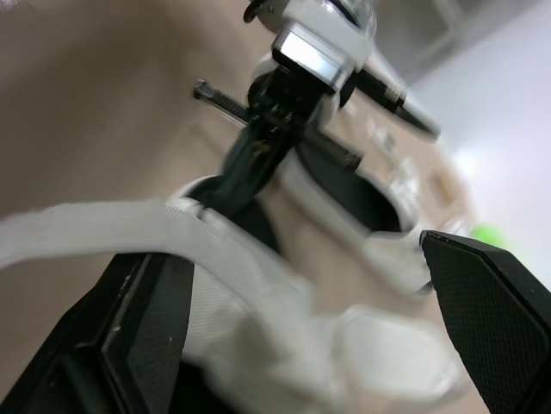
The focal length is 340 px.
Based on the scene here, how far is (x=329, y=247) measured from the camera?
0.931 ft

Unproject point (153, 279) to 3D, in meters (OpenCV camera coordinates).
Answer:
(-0.024, 0.013, 0.066)

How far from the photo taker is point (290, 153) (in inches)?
9.78

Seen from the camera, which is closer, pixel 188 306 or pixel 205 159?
pixel 188 306

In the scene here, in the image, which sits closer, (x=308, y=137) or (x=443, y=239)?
(x=443, y=239)

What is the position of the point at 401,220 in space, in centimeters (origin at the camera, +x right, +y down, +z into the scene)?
(10.1, 0.8, 27.9)

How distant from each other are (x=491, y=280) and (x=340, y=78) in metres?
0.133

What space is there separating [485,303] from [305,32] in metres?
0.143

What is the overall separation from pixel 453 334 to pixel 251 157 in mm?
142

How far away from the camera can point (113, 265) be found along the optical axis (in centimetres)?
6.8

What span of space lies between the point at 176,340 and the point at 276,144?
5.72 inches

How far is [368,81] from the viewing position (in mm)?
217

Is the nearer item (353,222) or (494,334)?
(494,334)

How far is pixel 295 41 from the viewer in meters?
0.164

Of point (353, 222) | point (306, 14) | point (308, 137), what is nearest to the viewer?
point (306, 14)

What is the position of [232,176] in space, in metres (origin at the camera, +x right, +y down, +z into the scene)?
(-0.024, -0.018, 0.180)

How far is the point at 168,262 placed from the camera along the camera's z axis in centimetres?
7.2

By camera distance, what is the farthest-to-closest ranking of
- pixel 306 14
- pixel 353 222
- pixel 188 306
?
pixel 353 222 > pixel 306 14 > pixel 188 306

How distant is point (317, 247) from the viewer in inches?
10.88

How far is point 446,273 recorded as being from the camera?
9.0 centimetres

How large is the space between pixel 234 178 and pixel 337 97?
8.1 cm

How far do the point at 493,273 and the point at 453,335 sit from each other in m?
0.024

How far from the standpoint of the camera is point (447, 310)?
0.293ft
